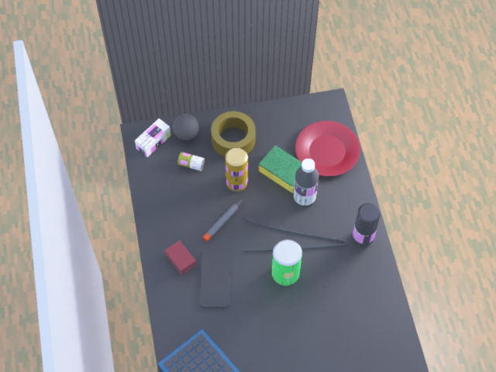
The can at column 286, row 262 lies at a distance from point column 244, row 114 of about 47 cm.
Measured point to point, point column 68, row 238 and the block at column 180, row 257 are 33 cm apart.
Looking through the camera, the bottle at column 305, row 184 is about 220 cm away.
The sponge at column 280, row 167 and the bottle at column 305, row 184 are 14 cm apart.
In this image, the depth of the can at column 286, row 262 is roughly 209 cm.
